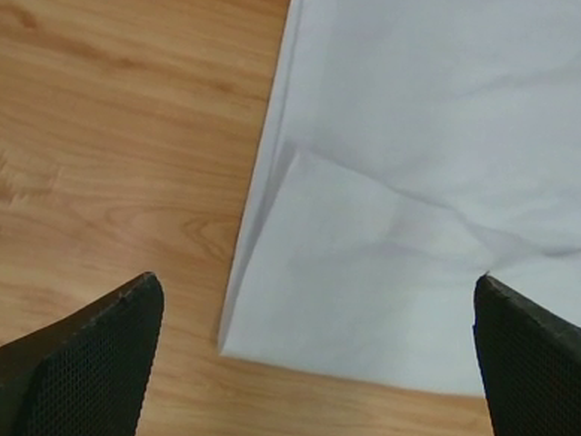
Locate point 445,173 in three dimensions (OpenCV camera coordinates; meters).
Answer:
(0.096, -0.027, 0.355)

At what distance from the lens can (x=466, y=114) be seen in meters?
0.36

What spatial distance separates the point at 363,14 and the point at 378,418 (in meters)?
0.24

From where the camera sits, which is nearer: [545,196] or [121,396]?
[121,396]

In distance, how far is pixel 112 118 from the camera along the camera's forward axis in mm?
325

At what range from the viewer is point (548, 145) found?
0.36 metres

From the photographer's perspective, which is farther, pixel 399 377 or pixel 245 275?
pixel 399 377

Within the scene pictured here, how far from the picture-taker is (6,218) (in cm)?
31.8

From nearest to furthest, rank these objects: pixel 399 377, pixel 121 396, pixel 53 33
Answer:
pixel 121 396 < pixel 53 33 < pixel 399 377

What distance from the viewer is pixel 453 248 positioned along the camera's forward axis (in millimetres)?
356

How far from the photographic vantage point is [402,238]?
0.35m

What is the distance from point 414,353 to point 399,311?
0.03 metres

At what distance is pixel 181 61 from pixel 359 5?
111 millimetres

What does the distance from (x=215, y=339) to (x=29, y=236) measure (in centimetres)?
11.6

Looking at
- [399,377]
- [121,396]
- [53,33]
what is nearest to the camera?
[121,396]

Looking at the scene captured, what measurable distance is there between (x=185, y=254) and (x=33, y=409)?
25.0 cm

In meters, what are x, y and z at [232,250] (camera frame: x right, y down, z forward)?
(-0.033, 0.018, 0.337)

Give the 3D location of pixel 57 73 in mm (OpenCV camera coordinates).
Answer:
(-126, -78, 320)

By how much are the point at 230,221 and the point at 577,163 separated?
8.90 inches

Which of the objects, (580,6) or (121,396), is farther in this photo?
(580,6)

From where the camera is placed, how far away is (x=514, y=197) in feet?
1.19

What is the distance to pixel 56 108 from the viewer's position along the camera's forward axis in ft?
1.05

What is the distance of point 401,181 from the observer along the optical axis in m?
0.35
